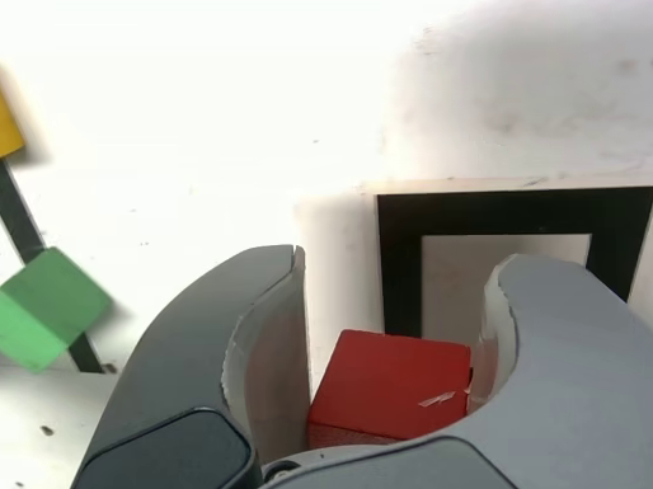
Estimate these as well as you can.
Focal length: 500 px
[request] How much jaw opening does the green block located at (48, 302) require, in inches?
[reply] 2.1 inches.
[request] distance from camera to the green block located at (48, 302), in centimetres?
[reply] 23.4 centimetres.
